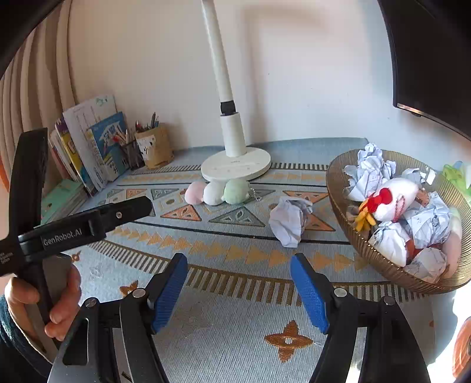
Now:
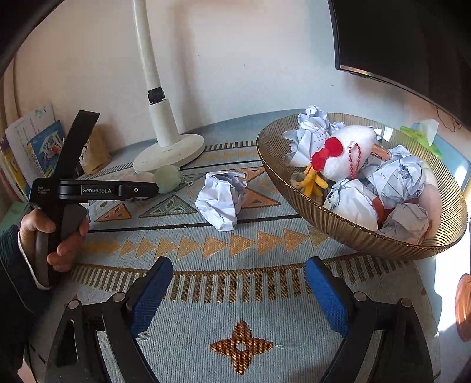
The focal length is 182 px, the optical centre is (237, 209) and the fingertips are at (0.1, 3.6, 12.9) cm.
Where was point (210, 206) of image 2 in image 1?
[282, 225]
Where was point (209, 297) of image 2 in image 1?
[270, 299]
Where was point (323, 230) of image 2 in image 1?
[366, 259]
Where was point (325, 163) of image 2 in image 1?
[377, 208]
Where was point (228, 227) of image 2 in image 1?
[293, 244]
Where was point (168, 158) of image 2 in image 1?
[237, 169]
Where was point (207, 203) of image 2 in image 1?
[279, 222]
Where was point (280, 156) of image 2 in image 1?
[341, 189]
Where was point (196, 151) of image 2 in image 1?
[263, 168]
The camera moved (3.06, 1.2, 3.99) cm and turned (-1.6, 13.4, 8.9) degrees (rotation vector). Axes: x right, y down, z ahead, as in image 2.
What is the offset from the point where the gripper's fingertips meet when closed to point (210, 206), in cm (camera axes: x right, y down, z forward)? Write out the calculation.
In image 1: (282, 225)
Lens distortion: small
With the camera's turn undone = (282, 225) rotated by (1.6, -13.4, -8.9) degrees = (240, 216)
Shift in x = 240 - 210 = 30 px
Pixels from centre = 240 - 237 = 3 px
Depth = (focal length · move right - pixels from centre · move ahead) / shift = (182 · 3.06 - 3 · 3.99) / 30 = (556.92 - 11.97) / 30 = 544.95 / 30 = 18.2 cm
Right of the camera = (x - centre x) · depth / focal length = (210 - 237) · 18.2 / 182 = -2.7 cm
Down from the camera = (y - centre y) · depth / focal length = (206 - 209) · 18.2 / 182 = -0.3 cm
From the fingertips = (right, down, depth) - fingertips = (-2.7, -0.3, 18.2) - (0.1, 3.6, 12.9) = (-2.8, -3.9, 5.3) cm
Is that point where the fingertips would close? no
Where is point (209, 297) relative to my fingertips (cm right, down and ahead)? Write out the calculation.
In image 1: (270, 299)
Lens distortion: too large to triangulate
Depth ≈ 13.8 cm
Right of the camera ≈ -2.3 cm
Down from the camera ≈ 7.4 cm
From the fingertips = (right, down, depth) - fingertips = (-2.3, 7.4, 13.8) - (0.1, 3.6, 12.9) = (-2.4, 3.8, 0.9) cm
Is that point where the fingertips would close? no
